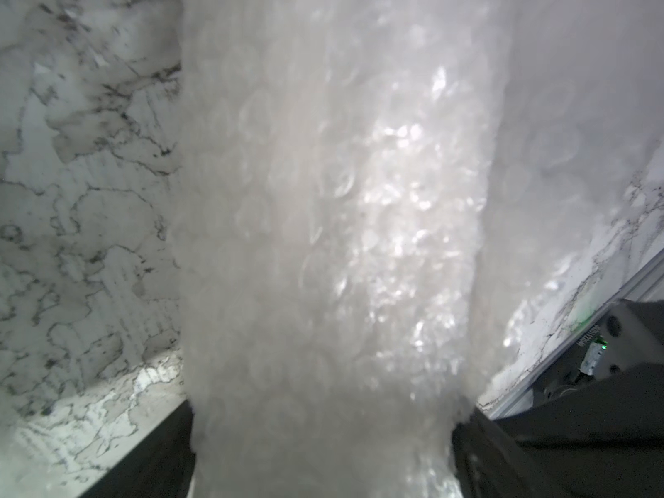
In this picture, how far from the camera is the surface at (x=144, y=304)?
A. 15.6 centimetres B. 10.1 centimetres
B
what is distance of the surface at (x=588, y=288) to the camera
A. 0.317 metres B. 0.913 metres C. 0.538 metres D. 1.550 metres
A
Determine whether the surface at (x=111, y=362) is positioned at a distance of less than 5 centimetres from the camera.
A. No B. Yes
A
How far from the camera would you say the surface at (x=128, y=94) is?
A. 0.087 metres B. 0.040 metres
A
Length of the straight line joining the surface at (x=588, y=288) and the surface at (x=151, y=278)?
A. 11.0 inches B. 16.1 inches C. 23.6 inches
B
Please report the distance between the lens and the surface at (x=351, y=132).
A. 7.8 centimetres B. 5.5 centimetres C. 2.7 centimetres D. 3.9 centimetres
B
